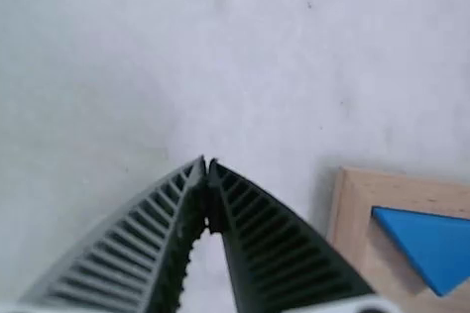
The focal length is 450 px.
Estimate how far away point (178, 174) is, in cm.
11.7
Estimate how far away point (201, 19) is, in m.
0.141
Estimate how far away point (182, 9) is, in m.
0.141
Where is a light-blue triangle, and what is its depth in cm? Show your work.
Position in the image: (446, 248)
Edge pixels: (439, 295), (450, 217)
Size in the image = sqrt((450 - 439)^2 + (295 - 217)^2) = 79 px
True size ≈ 2.3 cm
Depth = focal length * true size / size in the image = 450 * 2.3 / 79 = 13.1 cm
